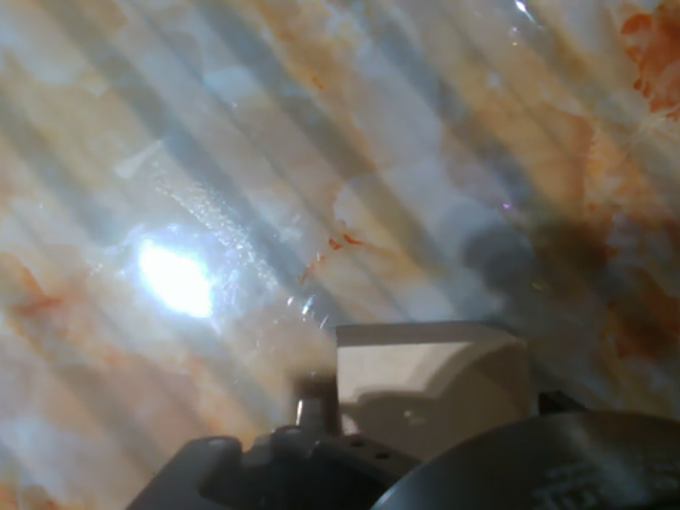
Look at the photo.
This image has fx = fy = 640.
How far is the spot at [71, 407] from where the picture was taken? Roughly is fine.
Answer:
about 10 in
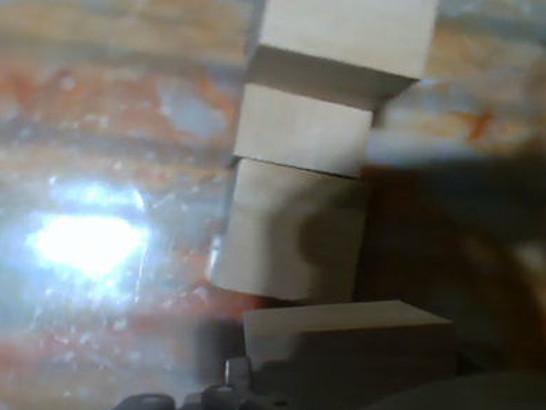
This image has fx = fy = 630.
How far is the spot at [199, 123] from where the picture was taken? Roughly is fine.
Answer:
about 13 in
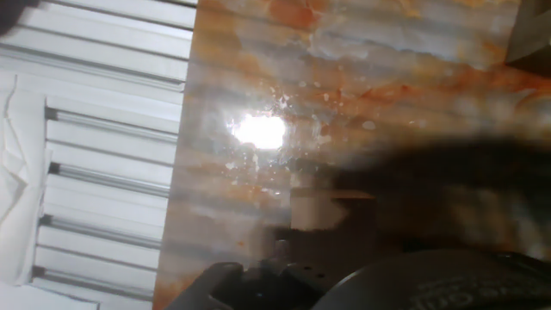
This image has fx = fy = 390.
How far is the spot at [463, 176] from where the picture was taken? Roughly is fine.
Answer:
about 13 in
